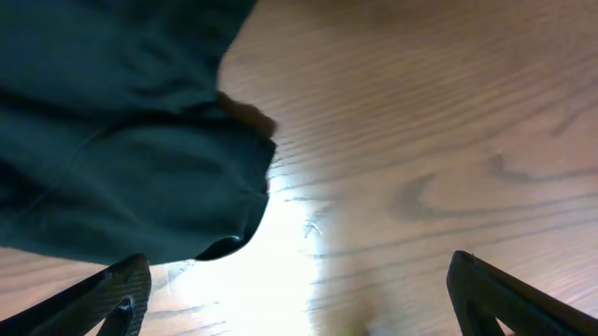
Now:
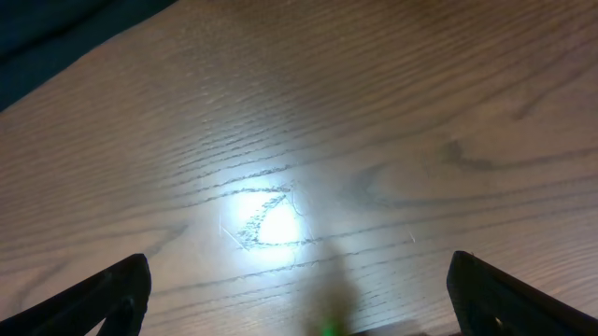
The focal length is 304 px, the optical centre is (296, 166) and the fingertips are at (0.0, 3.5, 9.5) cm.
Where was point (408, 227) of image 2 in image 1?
[448, 237]
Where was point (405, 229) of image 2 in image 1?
[445, 239]
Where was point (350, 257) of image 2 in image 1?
[391, 267]
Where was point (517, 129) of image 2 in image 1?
[553, 144]
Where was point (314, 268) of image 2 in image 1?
[354, 279]
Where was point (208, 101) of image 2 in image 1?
[275, 104]
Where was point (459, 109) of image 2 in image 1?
[505, 124]
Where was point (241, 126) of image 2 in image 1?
[301, 132]
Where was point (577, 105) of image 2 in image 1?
out of view
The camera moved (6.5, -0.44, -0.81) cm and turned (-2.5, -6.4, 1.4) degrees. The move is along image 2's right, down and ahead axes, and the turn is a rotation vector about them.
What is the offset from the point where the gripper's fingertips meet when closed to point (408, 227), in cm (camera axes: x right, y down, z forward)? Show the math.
In image 1: (448, 237)
Lens distortion: small
With the camera's turn undone = (448, 237) rotated by (2.5, 6.4, -1.4) degrees = (493, 223)
Disparity in x = 493 - 408 = 85 px
Pixels from centre = 493 - 296 = 197 px
Depth = (focal length * move right - pixels from centre * move ahead) / disparity = (304 * 6.5 - 197 * (-0.81)) / 85 = (1976 - (-159.57)) / 85 = 2135.57 / 85 = 25.1 cm
Right of the camera = (x - centre x) * depth / focal length = (408 - 296) * 25.1 / 304 = 9.2 cm
Down from the camera = (y - centre y) * depth / focal length = (227 - 166) * 25.1 / 304 = 5.0 cm
Offset = (right, down, depth) - fingertips = (9.2, 5.0, 25.1) - (0.0, 3.5, 9.5) = (9.2, 1.5, 15.6) cm
Between the fingers? no
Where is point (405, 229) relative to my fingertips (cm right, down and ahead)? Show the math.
In image 1: (445, 239)
Lens distortion: small
With the camera's turn undone = (445, 239) rotated by (2.5, 6.4, -1.4) degrees = (490, 225)
Disparity in x = 490 - 405 = 85 px
Pixels from centre = 490 - 296 = 194 px
Depth = (focal length * move right - pixels from centre * move ahead) / disparity = (304 * 6.5 - 194 * (-0.81)) / 85 = (1976 - (-157.14)) / 85 = 2133.14 / 85 = 25.1 cm
Right of the camera = (x - centre x) * depth / focal length = (405 - 296) * 25.1 / 304 = 9.0 cm
Down from the camera = (y - centre y) * depth / focal length = (229 - 166) * 25.1 / 304 = 5.2 cm
Offset = (right, down, depth) - fingertips = (9.0, 5.2, 25.1) - (0.0, 3.5, 9.5) = (9.0, 1.7, 15.6) cm
Between the fingers? no
